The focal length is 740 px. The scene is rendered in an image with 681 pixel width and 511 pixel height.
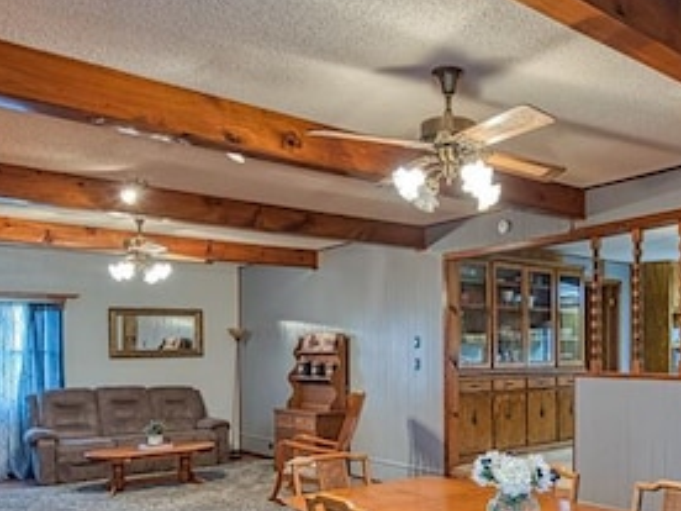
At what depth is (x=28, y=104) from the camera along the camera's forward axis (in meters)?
3.22

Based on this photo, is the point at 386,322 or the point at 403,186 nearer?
the point at 403,186

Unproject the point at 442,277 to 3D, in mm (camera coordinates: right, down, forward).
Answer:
(945, 212, 6713)

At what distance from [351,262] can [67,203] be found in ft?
11.0

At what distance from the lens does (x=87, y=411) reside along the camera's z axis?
8495 mm

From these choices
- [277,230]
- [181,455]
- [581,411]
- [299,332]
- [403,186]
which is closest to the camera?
[403,186]

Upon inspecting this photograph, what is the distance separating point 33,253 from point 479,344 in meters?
4.96

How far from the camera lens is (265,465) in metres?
8.73

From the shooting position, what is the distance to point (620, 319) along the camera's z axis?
9.09 m

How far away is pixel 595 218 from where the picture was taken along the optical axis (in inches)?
206

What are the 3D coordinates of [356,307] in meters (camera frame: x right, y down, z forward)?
(0.20, 0.57, 7.98)

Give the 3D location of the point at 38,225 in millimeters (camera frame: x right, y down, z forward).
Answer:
(-2532, -203, 6998)

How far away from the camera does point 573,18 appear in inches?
85.6

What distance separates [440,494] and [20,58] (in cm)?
249

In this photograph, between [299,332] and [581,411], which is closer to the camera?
[581,411]

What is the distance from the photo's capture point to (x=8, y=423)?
335 inches

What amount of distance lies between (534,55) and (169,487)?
5853mm

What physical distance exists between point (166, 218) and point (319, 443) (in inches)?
103

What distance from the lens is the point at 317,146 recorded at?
395 centimetres

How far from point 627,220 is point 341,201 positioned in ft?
7.22

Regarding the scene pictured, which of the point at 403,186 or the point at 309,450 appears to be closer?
the point at 403,186

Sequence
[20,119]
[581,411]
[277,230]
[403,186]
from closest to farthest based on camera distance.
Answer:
[403,186] < [20,119] < [581,411] < [277,230]

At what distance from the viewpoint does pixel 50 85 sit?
10.6ft
